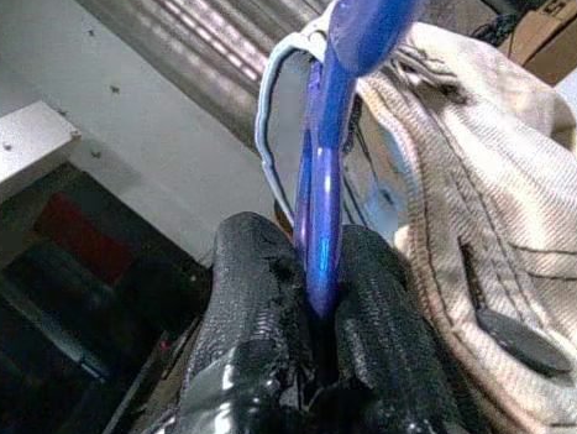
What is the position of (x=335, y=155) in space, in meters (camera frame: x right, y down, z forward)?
(0.007, -0.009, 0.075)

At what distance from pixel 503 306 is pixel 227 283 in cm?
5.9

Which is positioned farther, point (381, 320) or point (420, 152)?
point (420, 152)

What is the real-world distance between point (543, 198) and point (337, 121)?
7.1 centimetres

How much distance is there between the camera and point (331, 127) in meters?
0.073

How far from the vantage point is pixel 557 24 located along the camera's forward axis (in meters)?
1.083

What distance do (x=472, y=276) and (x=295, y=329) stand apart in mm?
52

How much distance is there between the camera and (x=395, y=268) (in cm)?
7.8

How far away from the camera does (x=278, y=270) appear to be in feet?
0.239

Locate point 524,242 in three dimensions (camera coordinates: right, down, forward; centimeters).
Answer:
(5.1, 0.6, 11.1)

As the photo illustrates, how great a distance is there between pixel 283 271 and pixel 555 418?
51mm

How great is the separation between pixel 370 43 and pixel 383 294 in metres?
0.033

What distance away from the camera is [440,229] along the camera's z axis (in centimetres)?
10.1

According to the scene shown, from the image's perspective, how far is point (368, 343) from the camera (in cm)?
6.3

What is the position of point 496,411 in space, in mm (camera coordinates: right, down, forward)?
(35, 33, 87)

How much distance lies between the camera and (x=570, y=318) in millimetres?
109

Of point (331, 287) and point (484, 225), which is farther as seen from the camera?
point (484, 225)

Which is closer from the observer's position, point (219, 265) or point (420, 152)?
point (219, 265)

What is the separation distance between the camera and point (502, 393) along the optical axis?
0.286 feet

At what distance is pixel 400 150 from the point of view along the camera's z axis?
0.107m

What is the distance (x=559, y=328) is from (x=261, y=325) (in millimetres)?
71
